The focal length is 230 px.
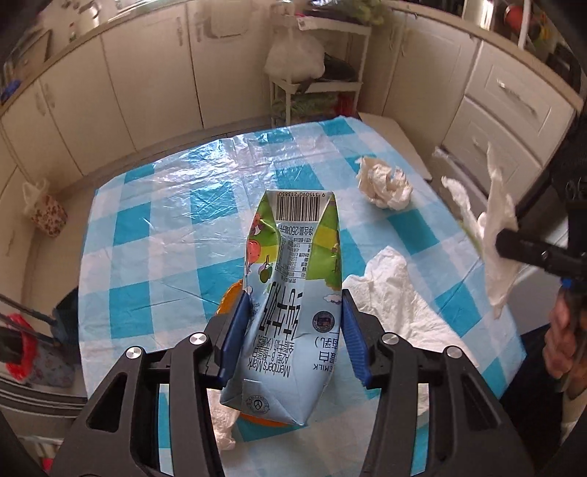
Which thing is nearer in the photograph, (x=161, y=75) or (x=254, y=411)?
(x=254, y=411)

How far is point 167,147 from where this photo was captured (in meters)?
0.95

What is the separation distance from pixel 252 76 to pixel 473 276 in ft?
3.46

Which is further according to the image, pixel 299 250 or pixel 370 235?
pixel 370 235

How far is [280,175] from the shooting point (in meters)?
0.29

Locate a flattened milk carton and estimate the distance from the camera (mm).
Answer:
(294,279), 116 mm

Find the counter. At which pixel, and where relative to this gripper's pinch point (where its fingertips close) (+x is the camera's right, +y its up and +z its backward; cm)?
(158, 235), offset (-15.3, 3.8, -9.7)

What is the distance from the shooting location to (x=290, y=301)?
110 millimetres

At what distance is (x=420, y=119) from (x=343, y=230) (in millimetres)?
740

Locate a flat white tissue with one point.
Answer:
(389,286)

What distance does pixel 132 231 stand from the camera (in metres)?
0.23

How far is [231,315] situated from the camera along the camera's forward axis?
98 mm

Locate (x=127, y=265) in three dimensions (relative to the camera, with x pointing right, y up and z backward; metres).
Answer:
(-0.184, -0.030, -0.203)

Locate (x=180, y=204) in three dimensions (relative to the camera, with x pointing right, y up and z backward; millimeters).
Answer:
(-138, 42, -254)

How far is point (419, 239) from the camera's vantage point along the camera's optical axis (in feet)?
0.80

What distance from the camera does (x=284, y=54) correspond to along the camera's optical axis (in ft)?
1.99

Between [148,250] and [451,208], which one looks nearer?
[148,250]

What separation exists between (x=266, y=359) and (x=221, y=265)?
5.40 inches

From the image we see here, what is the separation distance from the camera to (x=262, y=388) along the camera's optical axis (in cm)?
8.7

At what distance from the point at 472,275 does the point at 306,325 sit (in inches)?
9.71
